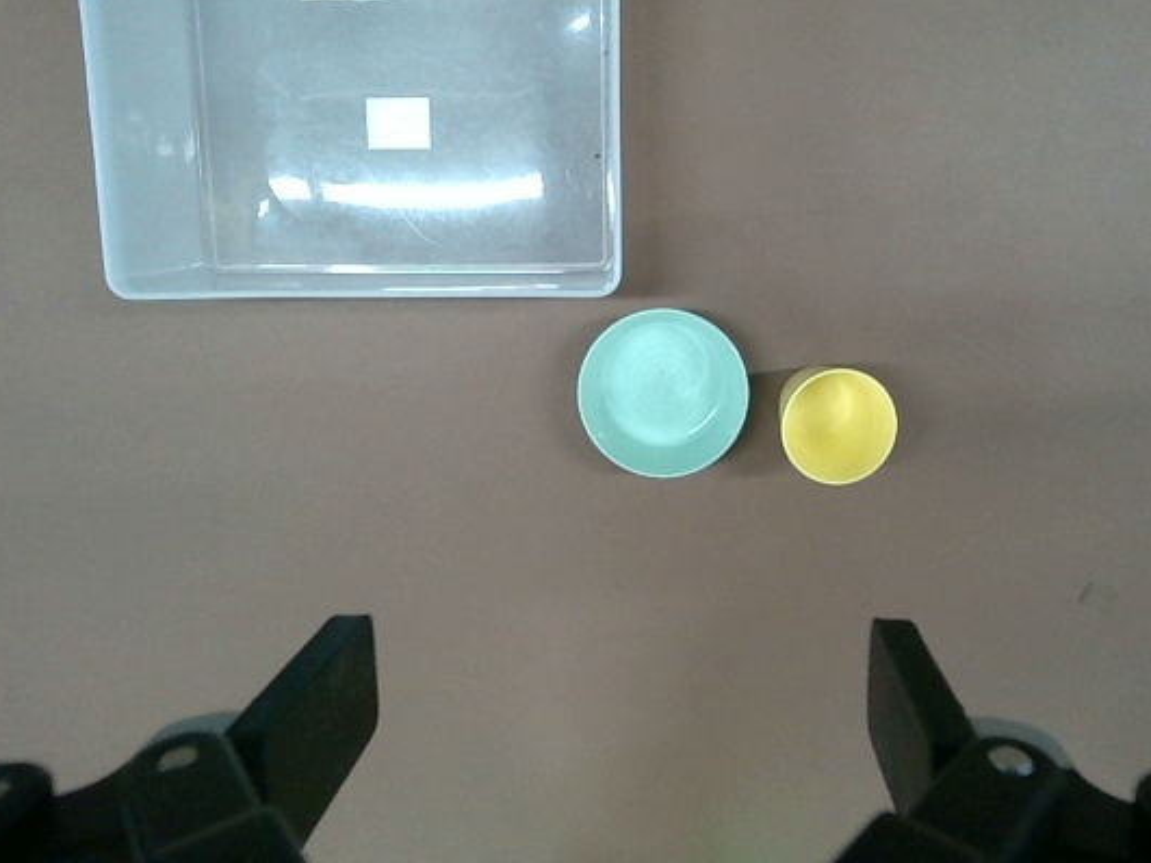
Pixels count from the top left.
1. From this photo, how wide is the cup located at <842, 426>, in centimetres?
7.7cm or so.
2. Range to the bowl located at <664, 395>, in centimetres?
The bowl located at <664, 395> sits about 63.0cm away.
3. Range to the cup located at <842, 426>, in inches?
I'd estimate 23.8in.
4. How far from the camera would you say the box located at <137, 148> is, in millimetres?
Its depth is about 545mm.
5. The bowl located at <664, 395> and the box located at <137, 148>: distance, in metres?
The distance is about 0.391m.
